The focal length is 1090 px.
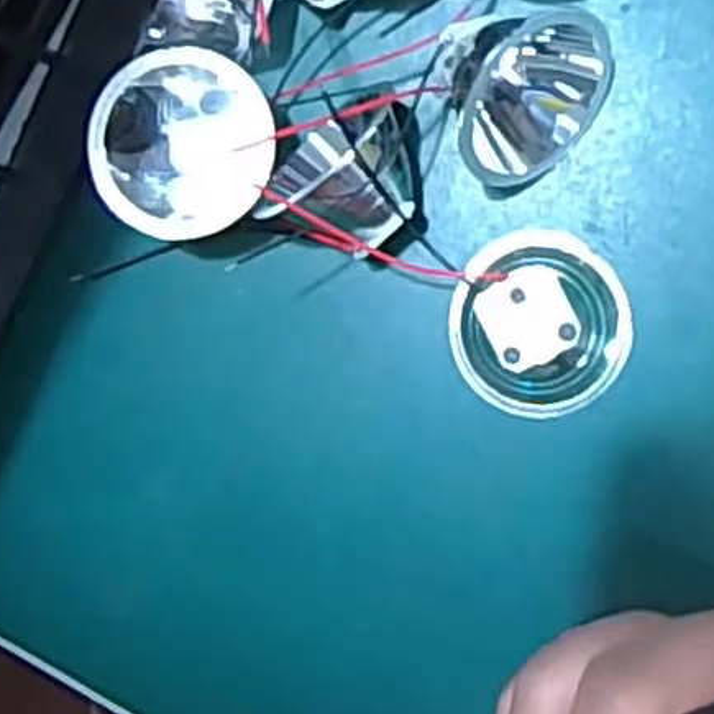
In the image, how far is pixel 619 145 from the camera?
0.264 metres

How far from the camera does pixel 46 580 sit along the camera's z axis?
30.6 cm

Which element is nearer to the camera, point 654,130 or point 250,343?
point 654,130

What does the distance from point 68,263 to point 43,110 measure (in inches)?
1.60

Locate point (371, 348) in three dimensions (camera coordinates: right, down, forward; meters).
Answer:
(0.004, -0.002, 0.281)

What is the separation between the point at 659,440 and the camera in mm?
266

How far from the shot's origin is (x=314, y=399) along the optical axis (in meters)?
0.287

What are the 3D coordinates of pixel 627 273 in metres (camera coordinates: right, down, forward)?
(0.067, -0.021, 0.264)

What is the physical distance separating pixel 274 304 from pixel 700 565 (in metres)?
0.125

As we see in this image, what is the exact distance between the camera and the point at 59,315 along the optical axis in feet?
0.973

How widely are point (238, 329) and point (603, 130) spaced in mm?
107

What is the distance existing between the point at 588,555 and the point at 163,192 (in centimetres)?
13.9

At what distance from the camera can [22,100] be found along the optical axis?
0.285 metres

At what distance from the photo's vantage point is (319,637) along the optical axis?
288 mm

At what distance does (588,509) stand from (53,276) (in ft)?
0.498

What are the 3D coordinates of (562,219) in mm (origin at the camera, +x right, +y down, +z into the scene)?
(51, -35, 267)

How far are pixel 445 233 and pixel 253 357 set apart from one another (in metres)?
0.060

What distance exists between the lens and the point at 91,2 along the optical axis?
0.282 meters

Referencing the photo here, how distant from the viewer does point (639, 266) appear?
0.263 metres
